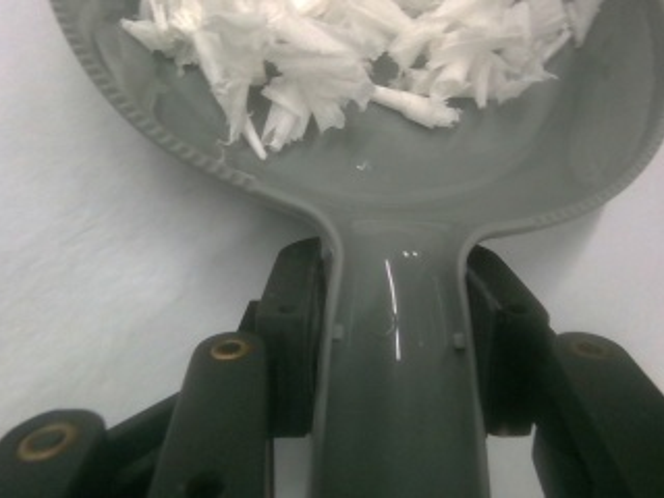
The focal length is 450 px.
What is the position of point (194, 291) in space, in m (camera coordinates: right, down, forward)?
(-0.035, 0.011, 0.116)

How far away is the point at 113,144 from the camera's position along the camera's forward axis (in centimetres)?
12.6

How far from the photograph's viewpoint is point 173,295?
0.12 meters

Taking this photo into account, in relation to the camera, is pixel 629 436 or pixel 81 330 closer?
pixel 629 436

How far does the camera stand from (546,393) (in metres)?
0.07

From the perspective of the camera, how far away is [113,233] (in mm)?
118

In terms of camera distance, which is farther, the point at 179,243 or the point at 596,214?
the point at 596,214

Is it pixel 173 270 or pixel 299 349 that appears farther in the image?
pixel 173 270

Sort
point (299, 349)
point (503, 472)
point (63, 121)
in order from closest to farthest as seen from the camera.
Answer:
point (299, 349) → point (503, 472) → point (63, 121)

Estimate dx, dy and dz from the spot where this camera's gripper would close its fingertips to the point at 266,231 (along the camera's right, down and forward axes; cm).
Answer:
(-2.8, -1.2, 0.2)

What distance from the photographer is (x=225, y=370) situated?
6.4 centimetres

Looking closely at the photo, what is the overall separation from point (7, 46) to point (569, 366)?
0.16 metres

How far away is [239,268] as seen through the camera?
0.395 ft

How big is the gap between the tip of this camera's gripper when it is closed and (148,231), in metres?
0.06

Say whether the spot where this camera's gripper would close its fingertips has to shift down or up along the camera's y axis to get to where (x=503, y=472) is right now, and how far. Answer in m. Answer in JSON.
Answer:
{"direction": "down", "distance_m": 0.046}

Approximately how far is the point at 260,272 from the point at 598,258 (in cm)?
10.3

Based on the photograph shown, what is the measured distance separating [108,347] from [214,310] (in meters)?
0.03

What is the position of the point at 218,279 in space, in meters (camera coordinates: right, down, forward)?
(-0.030, 0.008, 0.119)

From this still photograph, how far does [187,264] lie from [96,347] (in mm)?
29

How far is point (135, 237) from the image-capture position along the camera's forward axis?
0.12 meters

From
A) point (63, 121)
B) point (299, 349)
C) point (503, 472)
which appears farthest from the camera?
point (63, 121)

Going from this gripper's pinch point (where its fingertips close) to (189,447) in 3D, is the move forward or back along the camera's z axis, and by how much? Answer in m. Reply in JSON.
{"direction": "back", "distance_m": 0.062}

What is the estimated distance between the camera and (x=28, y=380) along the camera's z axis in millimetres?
104

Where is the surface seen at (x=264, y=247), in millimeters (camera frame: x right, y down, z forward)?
(-18, 0, 121)

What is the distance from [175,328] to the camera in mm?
113
